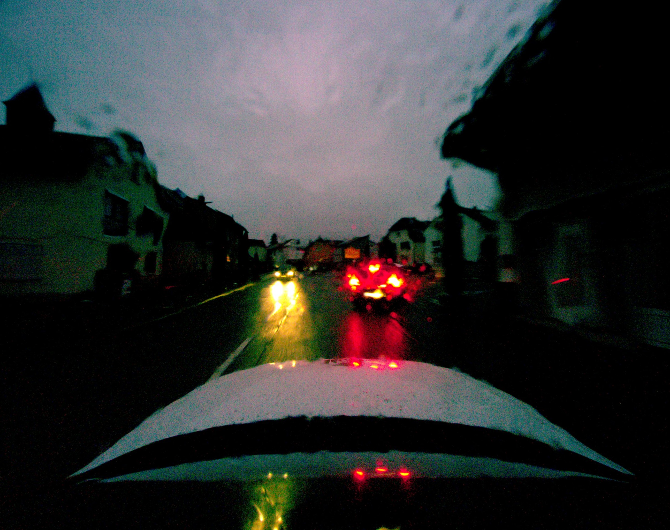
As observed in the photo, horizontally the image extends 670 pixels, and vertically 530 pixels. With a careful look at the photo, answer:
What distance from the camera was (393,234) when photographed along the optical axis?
51.3 meters

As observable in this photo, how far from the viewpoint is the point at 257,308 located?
8.93 m

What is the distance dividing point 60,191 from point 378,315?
14.3m

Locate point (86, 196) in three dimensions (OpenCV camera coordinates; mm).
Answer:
(-11268, -2939, 11174)

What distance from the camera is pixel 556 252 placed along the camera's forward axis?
5340 millimetres

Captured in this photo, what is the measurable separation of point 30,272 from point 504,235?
17669 mm

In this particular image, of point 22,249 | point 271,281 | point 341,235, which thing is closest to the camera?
point 22,249

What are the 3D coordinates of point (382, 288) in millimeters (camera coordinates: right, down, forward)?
(1436, 827, 8349)

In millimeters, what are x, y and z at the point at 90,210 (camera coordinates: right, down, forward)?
(-11318, -2372, 11390)

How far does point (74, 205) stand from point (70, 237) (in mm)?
1417

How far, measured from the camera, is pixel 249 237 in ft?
66.5

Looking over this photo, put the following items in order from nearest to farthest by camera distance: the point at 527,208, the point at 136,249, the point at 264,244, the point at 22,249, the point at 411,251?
the point at 527,208, the point at 22,249, the point at 136,249, the point at 411,251, the point at 264,244

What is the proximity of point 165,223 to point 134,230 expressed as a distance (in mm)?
4666

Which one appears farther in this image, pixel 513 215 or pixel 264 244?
pixel 264 244

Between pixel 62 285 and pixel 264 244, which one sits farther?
pixel 264 244

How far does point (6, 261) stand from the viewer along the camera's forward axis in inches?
401

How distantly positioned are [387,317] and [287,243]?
244ft

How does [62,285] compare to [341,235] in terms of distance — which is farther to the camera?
[341,235]

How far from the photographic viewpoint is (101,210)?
12064 millimetres

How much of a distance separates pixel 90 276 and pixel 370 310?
12814 millimetres

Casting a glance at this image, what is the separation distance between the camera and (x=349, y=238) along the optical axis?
106 feet

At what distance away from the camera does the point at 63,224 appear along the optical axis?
10.8 metres

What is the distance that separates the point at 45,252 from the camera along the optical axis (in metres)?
10.6
